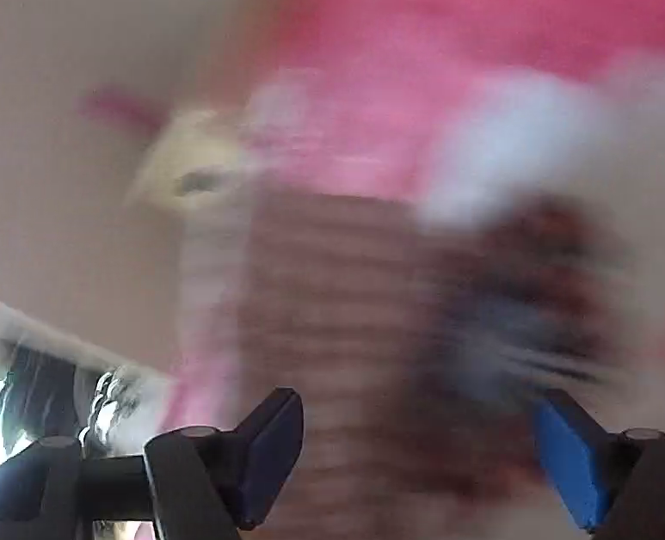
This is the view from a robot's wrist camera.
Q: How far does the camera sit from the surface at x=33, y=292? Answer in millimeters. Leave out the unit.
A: 1393
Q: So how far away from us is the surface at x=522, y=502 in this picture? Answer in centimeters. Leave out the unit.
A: 17
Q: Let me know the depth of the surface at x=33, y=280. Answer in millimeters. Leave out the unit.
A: 1395
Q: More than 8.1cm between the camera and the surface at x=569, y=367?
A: Yes.
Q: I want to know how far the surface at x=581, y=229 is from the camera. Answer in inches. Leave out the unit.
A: 7
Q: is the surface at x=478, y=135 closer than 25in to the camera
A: Yes.
